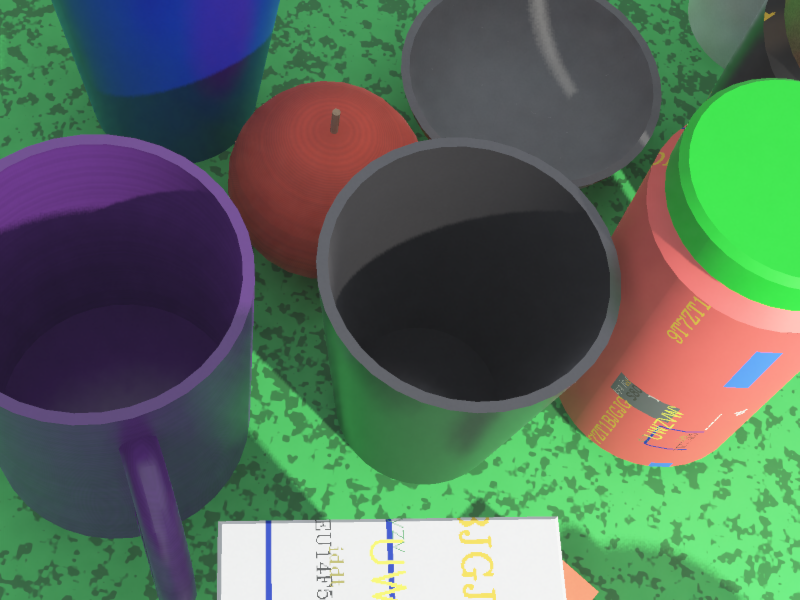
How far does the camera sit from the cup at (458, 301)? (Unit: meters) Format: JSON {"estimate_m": 0.406}
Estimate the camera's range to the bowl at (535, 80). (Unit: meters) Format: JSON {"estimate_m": 0.473}
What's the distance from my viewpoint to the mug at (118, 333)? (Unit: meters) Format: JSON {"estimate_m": 0.409}
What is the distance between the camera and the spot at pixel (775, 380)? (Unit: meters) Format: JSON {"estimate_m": 0.347}
